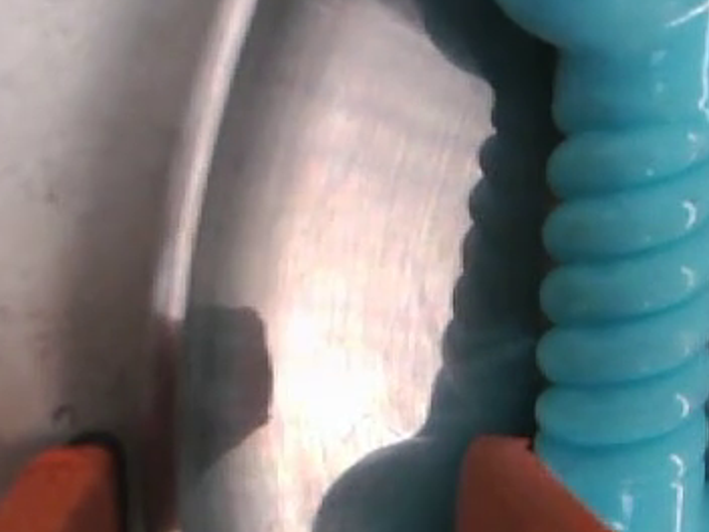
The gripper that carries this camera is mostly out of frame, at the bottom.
Q: Say whether the bone at 625,271 is left of the gripper. Yes or no?
A: No
Q: sideways and vertical correction to aim the gripper at the plate at 329,206? A rough figure will do.
A: Right by 0.00 m, up by 0.03 m
Q: How far forward of the tool tip is the bone at 625,271, along the tool axis? A rough figure will do.
A: Approximately 0.03 m
Q: wrist cam: the bone at 625,271 above or below the jaws' center line, how far
A rough figure will do.
A: Up by 0.02 m
